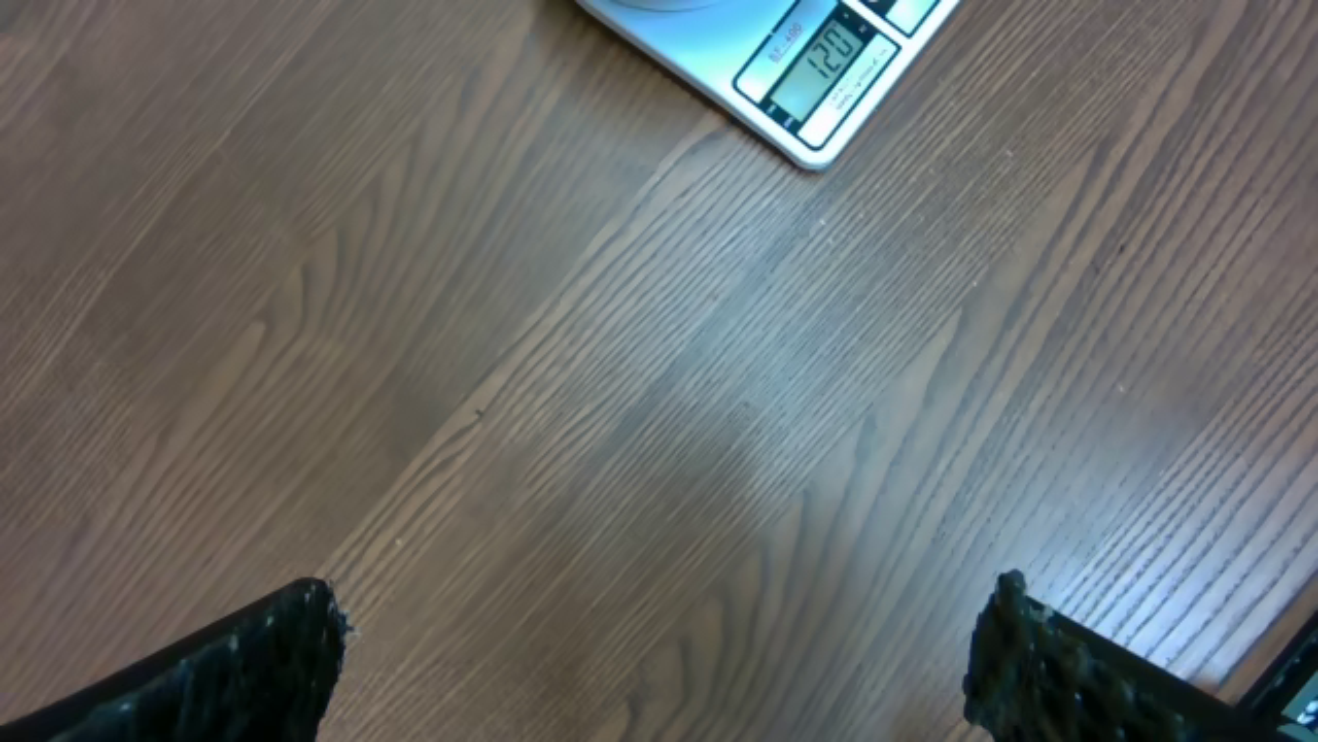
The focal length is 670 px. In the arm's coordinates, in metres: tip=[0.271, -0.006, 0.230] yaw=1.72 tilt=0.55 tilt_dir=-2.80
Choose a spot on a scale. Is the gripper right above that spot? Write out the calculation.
Scale: at (798, 62)
Spot straight below the gripper: (715, 482)
Offset right in the picture: about 0.041 m
Offset up in the picture: about 0.207 m
Picture right, in the arm's axes = (cos(yaw), sin(yaw)) = (cos(1.72), sin(1.72)) = (-0.149, 0.989)
Picture up, in the arm's axes = (-sin(yaw), cos(yaw)) = (-0.989, -0.149)
Move = offset right * picture right + offset up * picture up = 0.041 * (-0.149, 0.989) + 0.207 * (-0.989, -0.149) = (-0.211, 0.010) m
New position = tip + move = (0.271, -0.006) + (-0.211, 0.010) = (0.060, 0.004) m
Distance to move = sqrt((-0.211)^2 + 0.010^2) = 0.211 m
Lined up (within 0.02 m)? 0.211 >= 0.02, so no
